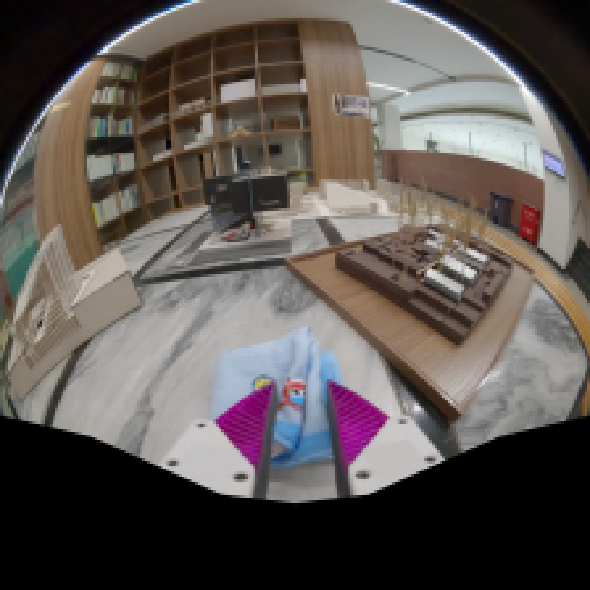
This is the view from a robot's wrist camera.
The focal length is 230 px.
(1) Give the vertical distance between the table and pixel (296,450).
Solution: About 3.6 centimetres.
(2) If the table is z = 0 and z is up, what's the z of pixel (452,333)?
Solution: About 1.9 centimetres.
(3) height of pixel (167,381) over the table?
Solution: About 0.0 centimetres.
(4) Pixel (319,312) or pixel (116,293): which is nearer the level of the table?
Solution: Pixel (319,312).
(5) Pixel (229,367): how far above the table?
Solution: About 4.6 centimetres.
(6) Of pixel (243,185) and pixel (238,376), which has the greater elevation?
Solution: Pixel (243,185).
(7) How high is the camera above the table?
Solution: About 22.4 centimetres.
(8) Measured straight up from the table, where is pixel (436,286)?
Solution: About 3.4 centimetres.
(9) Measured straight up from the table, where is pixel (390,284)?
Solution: About 3.1 centimetres.
